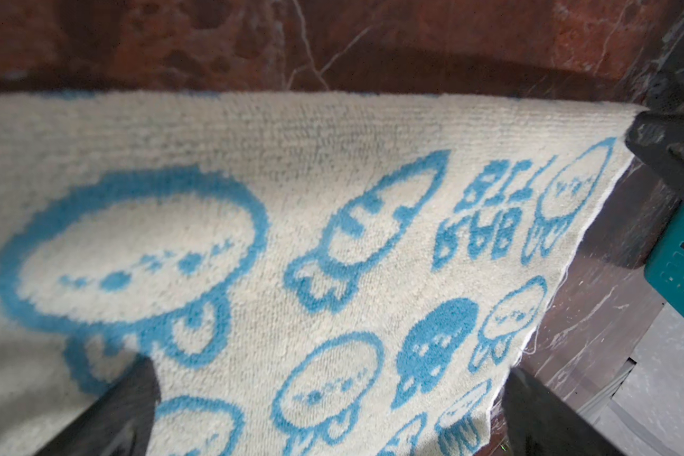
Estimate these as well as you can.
Moving straight along its axis, the tool tip reaches the level of the cloth at (325, 249) after 0.025m.
The up/down offset of the cloth at (325, 249) from the tool axis, in the gripper frame, is 0.025m up.
